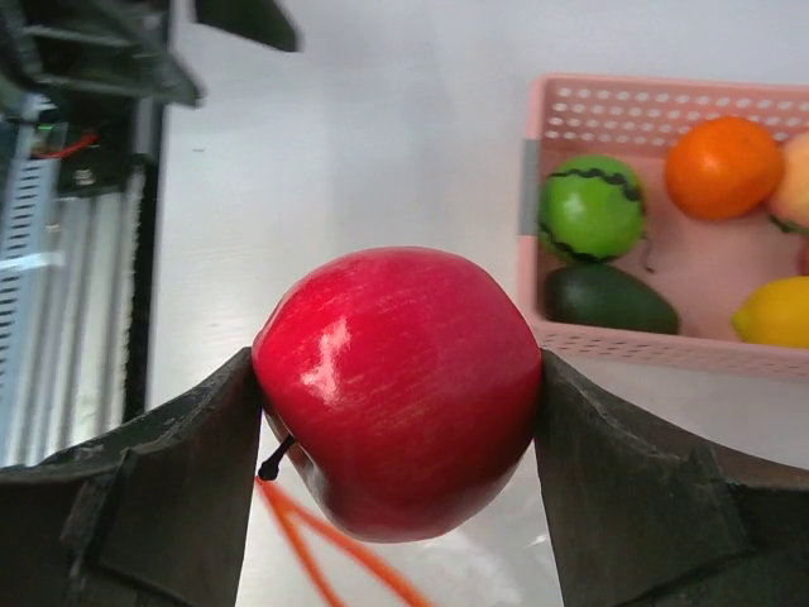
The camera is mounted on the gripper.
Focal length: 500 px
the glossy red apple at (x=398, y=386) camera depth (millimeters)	104
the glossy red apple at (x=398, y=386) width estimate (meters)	0.067
